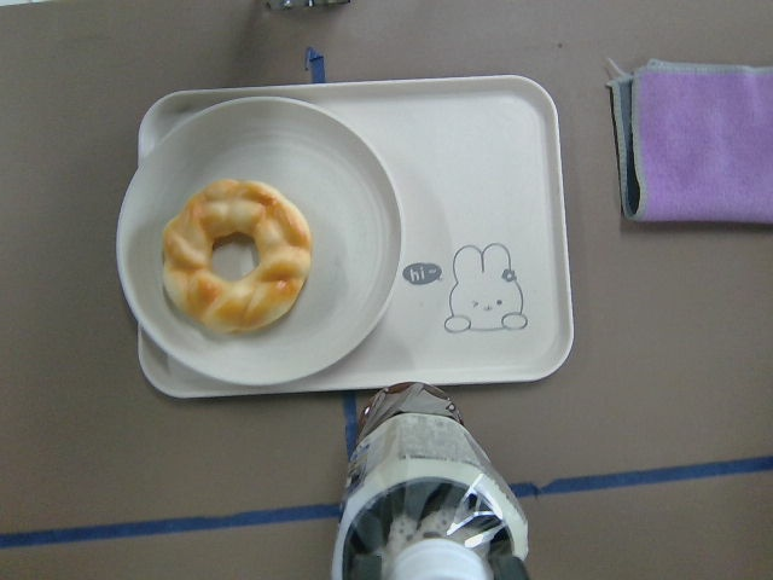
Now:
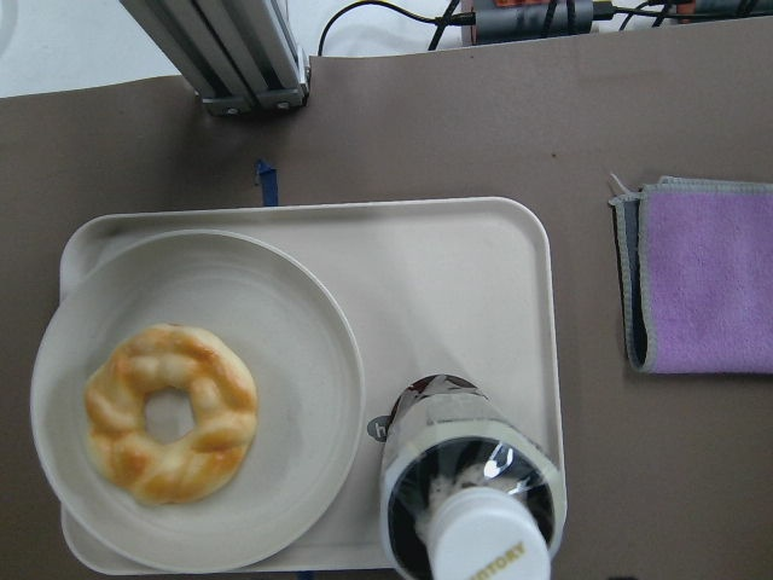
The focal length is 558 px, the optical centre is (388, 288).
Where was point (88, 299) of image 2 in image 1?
[166, 157]
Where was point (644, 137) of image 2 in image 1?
[635, 29]
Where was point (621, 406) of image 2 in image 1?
[618, 253]
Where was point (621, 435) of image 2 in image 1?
[619, 277]
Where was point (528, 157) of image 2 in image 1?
[538, 46]
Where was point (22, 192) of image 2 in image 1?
[101, 76]
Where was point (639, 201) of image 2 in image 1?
[632, 81]
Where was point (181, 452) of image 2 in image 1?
[248, 283]
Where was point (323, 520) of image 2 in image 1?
[366, 350]
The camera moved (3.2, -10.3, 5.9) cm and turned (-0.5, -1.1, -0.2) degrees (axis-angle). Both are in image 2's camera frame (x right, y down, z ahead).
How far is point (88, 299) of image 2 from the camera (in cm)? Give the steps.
Same point in image 1: (166, 157)
Lens distortion: small
With the camera's turn undone = (166, 157) rotated by (0.5, 1.1, 0.2) degrees = (178, 152)
Parallax in y = 152 - 299 = -147 px
Pixels from centre = 152 - 288 = -136 px
Depth = (focal length * move down - pixels from centre * move ahead) / parallax = (558 * (-10.3) - (-136) * 5.9) / (-147) = (-5747.4 - (-802.4)) / (-147) = -4945 / (-147) = 33.6 cm
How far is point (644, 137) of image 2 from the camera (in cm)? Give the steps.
Same point in image 1: (635, 29)
Lens distortion: small
With the camera's turn undone = (635, 29) rotated by (0.5, 1.1, 0.2) degrees = (650, 22)
Parallax in y = 22 - 137 = -115 px
Pixels from centre = 22 - 288 = -266 px
Depth = (focal length * move down - pixels from centre * move ahead) / parallax = (558 * (-10.3) - (-266) * 5.9) / (-115) = (-5747.4 - (-1569.4)) / (-115) = -4178 / (-115) = 36.3 cm
